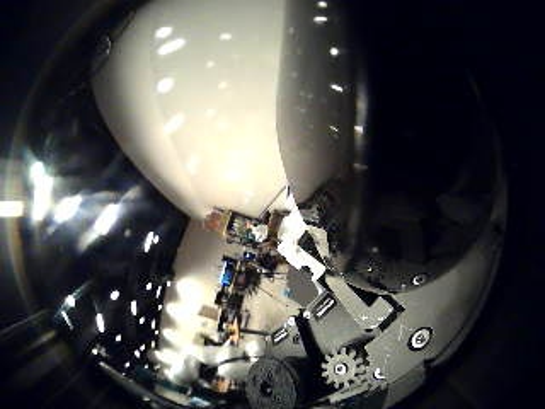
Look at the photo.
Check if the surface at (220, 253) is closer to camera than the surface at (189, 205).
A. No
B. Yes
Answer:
A
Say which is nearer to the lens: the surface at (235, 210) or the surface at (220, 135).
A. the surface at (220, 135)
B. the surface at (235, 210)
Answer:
A
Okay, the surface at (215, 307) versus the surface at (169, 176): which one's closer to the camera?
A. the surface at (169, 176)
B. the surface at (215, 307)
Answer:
A
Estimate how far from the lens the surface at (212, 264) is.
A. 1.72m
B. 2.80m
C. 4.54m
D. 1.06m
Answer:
C
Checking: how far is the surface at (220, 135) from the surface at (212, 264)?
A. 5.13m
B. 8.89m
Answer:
A
